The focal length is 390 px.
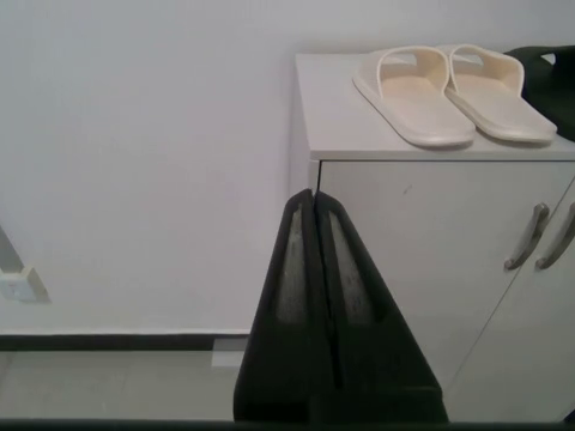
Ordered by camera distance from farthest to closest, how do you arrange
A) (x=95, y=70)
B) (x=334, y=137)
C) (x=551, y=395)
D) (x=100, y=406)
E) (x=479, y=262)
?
(x=100, y=406), (x=551, y=395), (x=95, y=70), (x=479, y=262), (x=334, y=137)

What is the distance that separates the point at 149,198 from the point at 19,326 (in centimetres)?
44.6

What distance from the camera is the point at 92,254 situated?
2.144 ft

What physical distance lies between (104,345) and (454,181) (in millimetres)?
769

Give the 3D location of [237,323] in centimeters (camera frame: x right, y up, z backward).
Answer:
(-10.4, -22.2, -79.6)

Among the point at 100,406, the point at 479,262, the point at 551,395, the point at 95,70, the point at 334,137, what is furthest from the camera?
the point at 100,406

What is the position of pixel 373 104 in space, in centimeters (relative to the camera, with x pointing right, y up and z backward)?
(7.3, 9.6, -34.1)

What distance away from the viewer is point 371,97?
1.120 ft

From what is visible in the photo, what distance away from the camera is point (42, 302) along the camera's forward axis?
2.370 feet

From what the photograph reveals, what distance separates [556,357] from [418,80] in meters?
0.41

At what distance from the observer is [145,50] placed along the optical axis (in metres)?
0.46

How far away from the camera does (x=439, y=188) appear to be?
31.2cm

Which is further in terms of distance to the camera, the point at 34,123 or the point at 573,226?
the point at 34,123

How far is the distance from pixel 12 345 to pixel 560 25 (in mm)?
1080

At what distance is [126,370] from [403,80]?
2.486 feet

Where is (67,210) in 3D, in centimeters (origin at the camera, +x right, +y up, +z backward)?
(-34.0, 0.8, -59.5)

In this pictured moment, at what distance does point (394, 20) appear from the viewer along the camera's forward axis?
0.47 meters

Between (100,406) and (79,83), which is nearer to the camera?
(79,83)

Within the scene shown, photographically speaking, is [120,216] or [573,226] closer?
[573,226]

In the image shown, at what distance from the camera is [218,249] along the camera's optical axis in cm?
66.1

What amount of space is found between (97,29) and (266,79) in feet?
0.67

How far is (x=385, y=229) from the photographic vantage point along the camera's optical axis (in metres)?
0.34

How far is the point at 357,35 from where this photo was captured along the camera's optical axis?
0.47 metres
